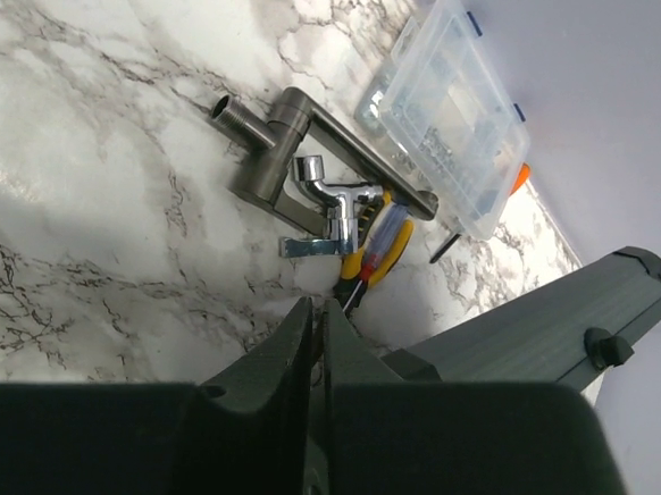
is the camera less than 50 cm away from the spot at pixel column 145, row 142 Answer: yes
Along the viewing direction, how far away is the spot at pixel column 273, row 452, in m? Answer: 0.063 m
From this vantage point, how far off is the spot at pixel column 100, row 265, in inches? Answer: 10.4 in
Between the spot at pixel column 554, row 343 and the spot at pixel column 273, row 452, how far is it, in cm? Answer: 18.1 cm
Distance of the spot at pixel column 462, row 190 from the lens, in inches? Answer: 16.8 in
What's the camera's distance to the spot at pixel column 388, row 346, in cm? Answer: 44.8 cm
